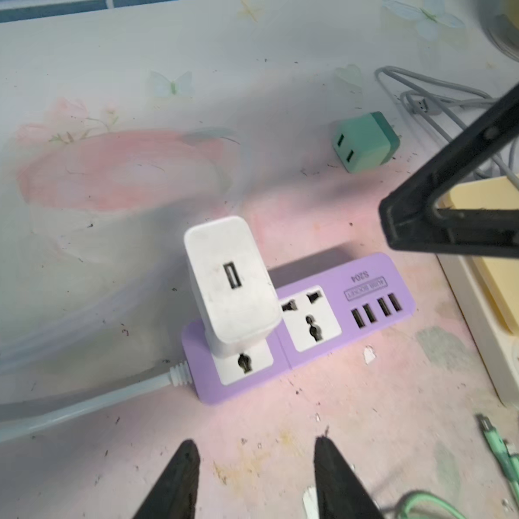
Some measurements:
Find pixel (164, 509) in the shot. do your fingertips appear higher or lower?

higher

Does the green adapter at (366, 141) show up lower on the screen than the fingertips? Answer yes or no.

no

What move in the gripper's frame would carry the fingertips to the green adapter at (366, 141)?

9.8cm right; 7.3cm up; 21.5cm forward

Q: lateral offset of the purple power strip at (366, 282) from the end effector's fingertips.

7.9cm right

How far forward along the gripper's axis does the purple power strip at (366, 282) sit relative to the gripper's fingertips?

12.0cm

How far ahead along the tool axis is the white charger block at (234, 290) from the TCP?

5.3cm

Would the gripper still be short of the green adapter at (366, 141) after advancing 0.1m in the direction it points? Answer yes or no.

yes

